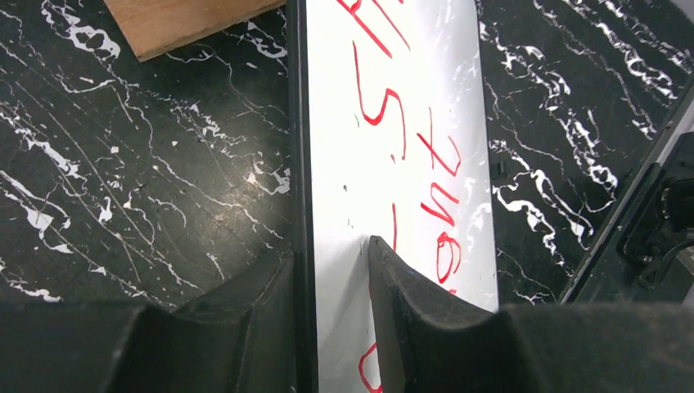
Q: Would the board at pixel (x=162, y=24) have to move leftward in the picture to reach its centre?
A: no
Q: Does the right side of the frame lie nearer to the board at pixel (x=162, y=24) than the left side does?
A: no
